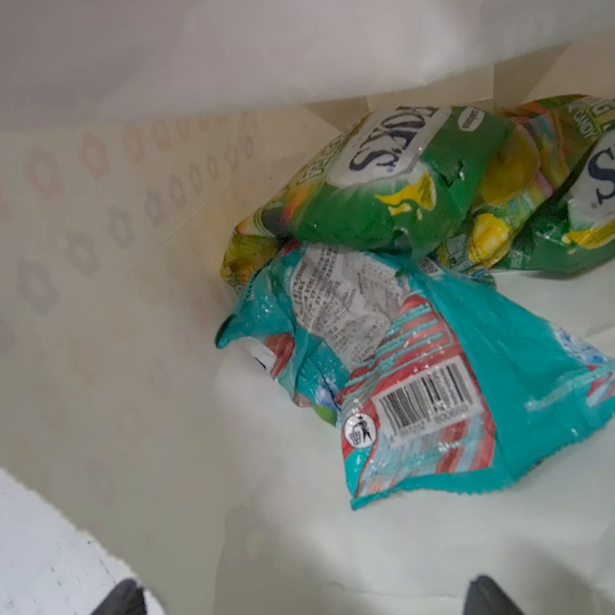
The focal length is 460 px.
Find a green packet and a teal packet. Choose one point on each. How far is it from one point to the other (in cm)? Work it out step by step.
Green packet: at (383, 193), depth ≈ 17.1 cm
Teal packet: at (455, 387), depth ≈ 15.3 cm
Offset across the image ≈ 6.9 cm
Depth offset = 17.1 - 15.3 = 1.8 cm
Straight-line distance = √(offset across the image² + depth offset²) = √(6.9² + 1.8²) = 7.1 cm
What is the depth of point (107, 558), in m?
0.183
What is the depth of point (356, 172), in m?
0.181
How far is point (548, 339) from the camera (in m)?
0.167
